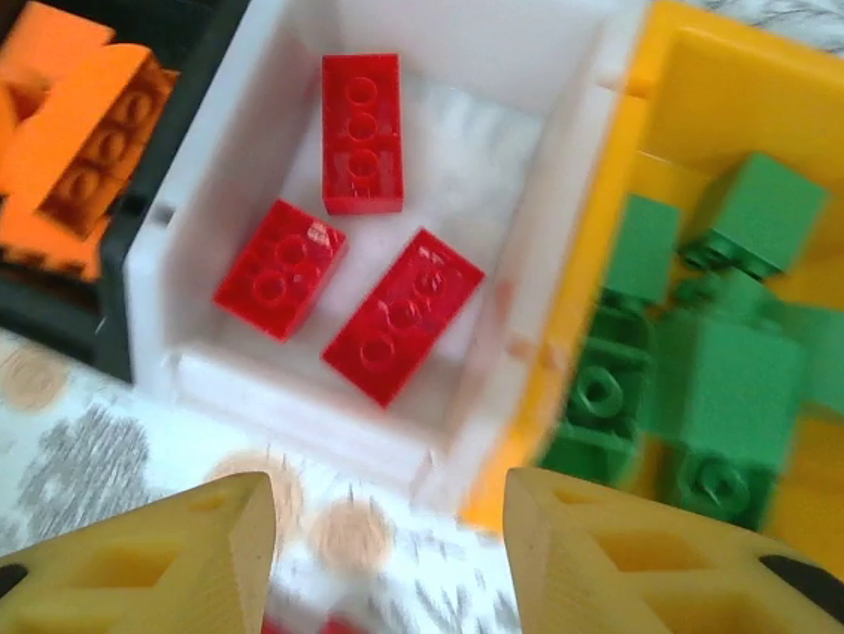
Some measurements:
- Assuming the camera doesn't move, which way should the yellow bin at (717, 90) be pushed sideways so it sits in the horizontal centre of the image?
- left
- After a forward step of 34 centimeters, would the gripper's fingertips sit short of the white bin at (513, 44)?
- nope
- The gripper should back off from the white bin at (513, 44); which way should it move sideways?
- left
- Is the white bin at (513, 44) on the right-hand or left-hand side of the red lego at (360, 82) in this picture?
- right
